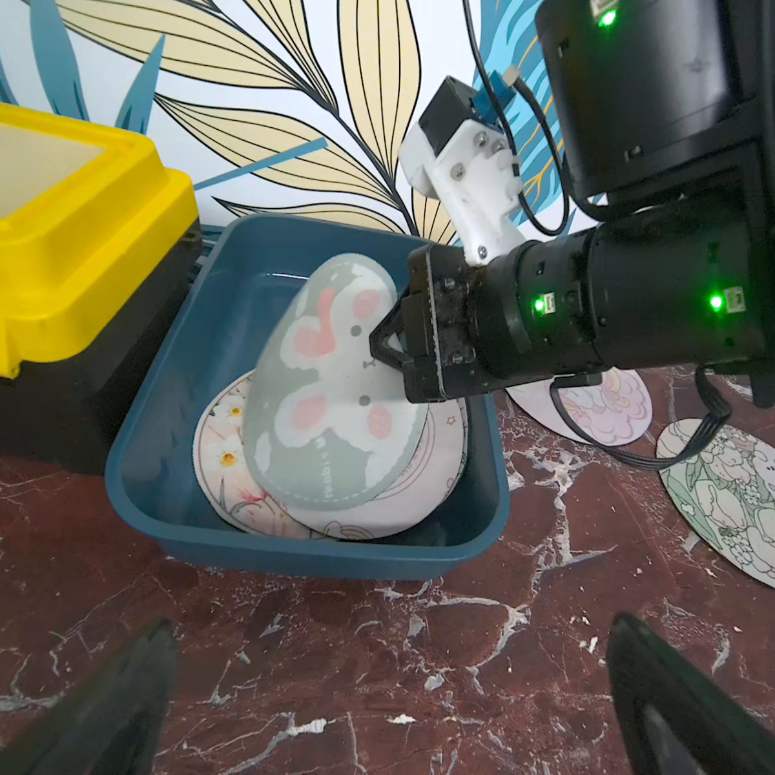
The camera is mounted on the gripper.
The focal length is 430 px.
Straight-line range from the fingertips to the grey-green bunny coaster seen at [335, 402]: 213 mm.
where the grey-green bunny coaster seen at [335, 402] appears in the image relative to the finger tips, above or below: Above.
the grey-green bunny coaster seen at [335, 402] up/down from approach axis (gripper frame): Down by 58 mm.
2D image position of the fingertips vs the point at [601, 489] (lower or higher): Lower.
